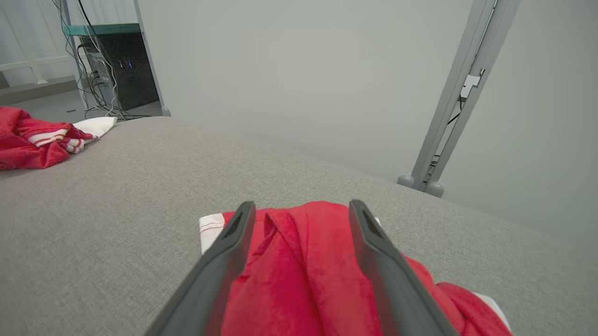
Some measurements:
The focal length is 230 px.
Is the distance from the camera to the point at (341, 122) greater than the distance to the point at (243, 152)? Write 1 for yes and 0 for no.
1
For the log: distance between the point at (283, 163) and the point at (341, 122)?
Close to 312 mm.
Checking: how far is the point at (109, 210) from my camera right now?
Its depth is about 247 mm.
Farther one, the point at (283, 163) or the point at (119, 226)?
The more distant is the point at (283, 163).
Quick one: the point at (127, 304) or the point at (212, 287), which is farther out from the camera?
That would be the point at (127, 304).
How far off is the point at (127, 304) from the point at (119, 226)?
Just about 95 mm.
